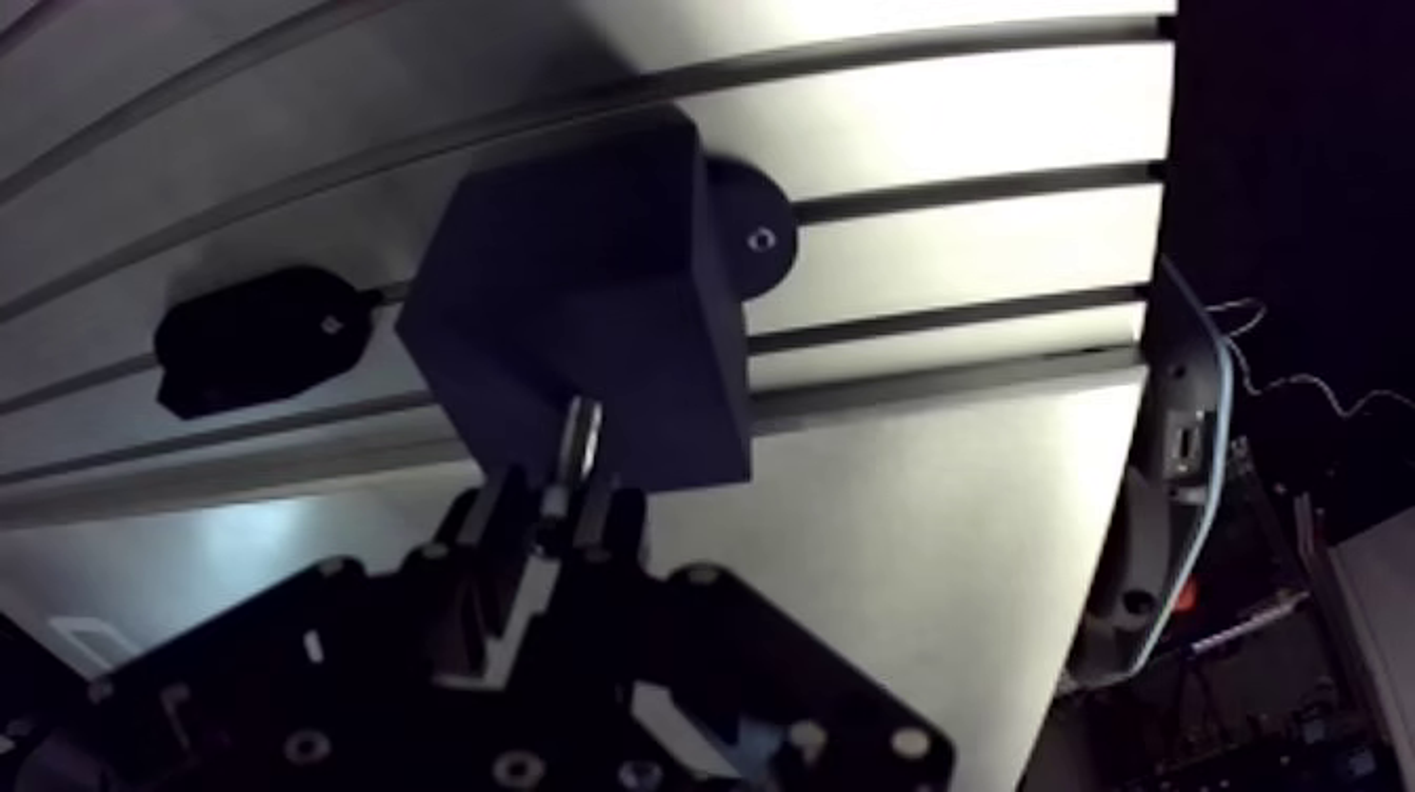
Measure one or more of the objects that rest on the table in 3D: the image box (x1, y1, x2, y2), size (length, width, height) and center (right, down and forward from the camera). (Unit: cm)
- black plastic part: [154, 265, 377, 419], [9.8, 3.9, 2.6], [-16.6, -2.0, 26.0] cm

